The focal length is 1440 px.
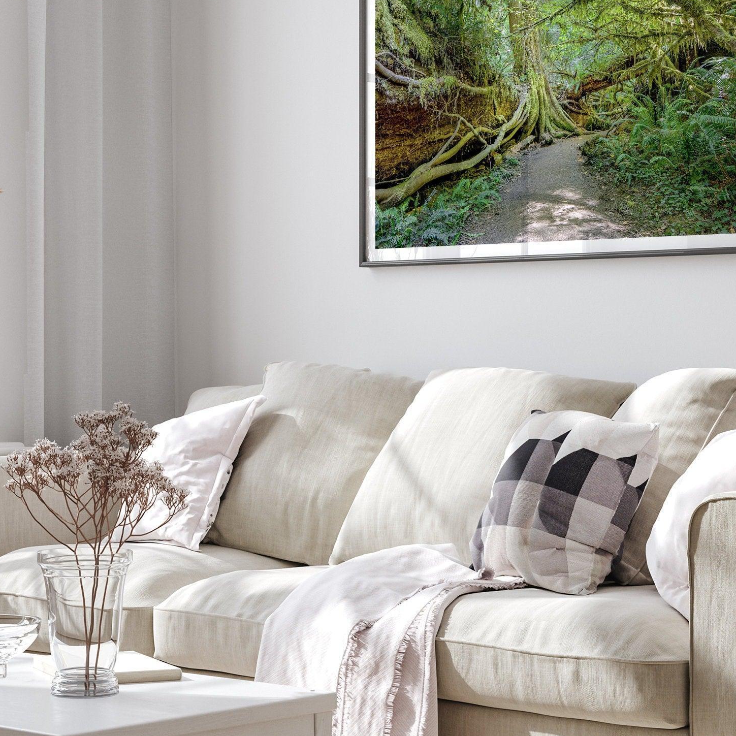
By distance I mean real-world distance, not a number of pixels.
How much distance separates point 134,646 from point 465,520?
0.77 metres

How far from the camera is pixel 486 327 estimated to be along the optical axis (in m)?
3.92

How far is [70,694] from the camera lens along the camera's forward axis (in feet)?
6.83

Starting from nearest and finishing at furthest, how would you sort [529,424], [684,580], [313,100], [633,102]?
[684,580]
[529,424]
[633,102]
[313,100]

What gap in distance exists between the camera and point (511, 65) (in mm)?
3847

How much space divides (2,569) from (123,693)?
135 cm

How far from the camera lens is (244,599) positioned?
2.96m

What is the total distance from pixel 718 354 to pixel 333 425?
3.20ft

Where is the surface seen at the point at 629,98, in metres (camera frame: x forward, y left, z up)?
(3.63, -0.66, 0.68)

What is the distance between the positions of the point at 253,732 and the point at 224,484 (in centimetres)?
167

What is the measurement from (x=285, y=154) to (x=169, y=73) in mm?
566

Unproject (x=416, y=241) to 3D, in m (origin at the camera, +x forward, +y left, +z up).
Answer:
(4.03, -0.13, 0.35)

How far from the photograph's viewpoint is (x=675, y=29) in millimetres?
3543

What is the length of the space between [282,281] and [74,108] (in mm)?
815

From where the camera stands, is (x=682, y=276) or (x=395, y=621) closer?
(x=395, y=621)

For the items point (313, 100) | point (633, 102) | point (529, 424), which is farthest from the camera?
point (313, 100)

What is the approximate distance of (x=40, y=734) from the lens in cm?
182

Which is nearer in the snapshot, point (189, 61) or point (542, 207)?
point (542, 207)

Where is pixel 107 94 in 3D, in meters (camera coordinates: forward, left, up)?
(4.48, 0.81, 0.85)

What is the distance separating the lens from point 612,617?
2.52m

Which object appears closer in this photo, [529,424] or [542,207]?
[529,424]

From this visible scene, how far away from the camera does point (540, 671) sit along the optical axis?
99.2 inches

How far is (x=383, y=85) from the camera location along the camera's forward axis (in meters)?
4.10
